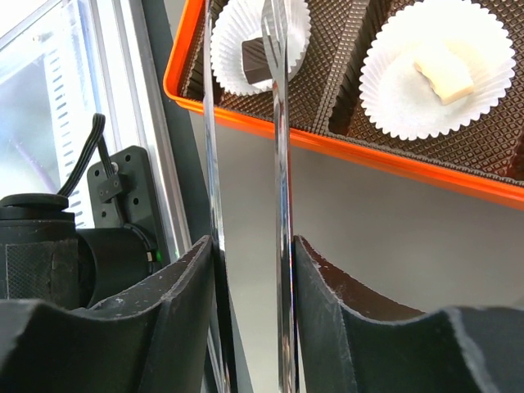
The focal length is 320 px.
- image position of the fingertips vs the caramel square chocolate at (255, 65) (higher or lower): lower
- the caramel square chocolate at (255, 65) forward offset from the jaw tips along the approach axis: 5 inches
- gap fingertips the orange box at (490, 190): 4 inches
